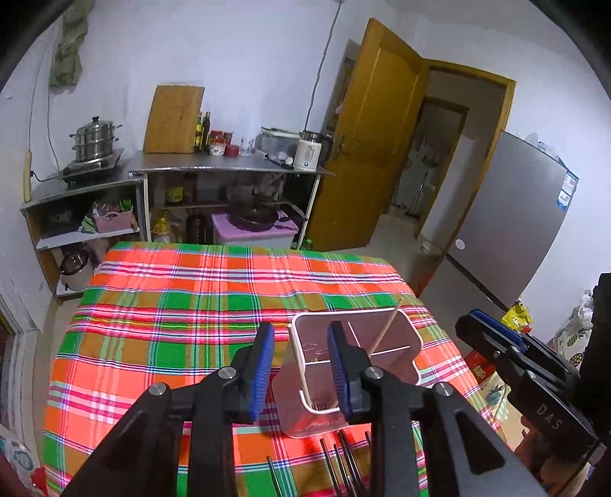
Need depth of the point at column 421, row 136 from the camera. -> approx. 2.946 metres
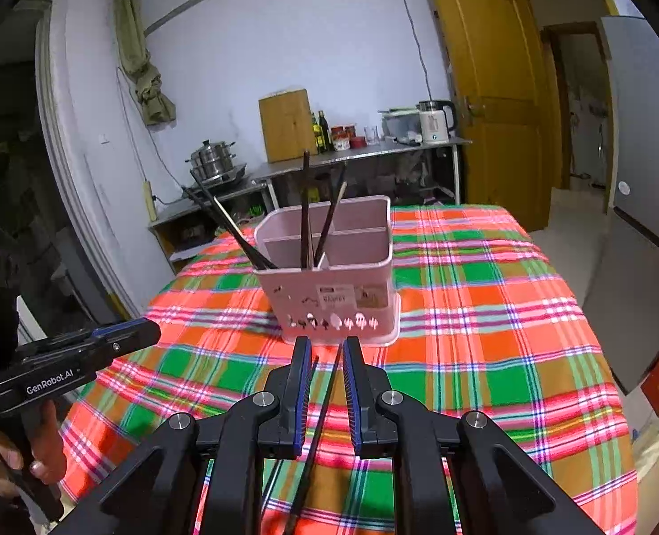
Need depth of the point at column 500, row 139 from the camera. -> approx. 1.325 metres
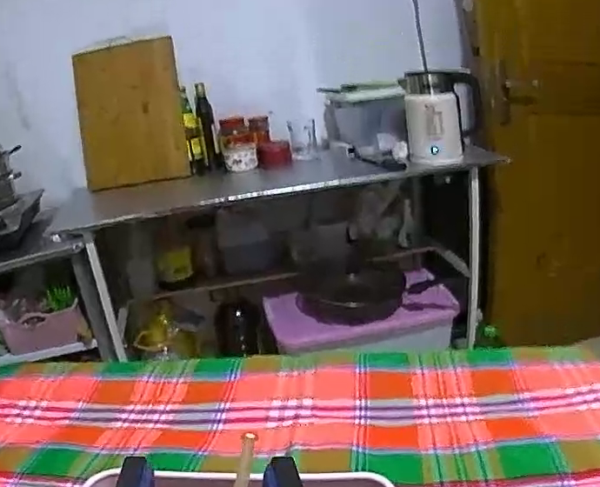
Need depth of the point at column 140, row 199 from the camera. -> approx. 1.369 metres
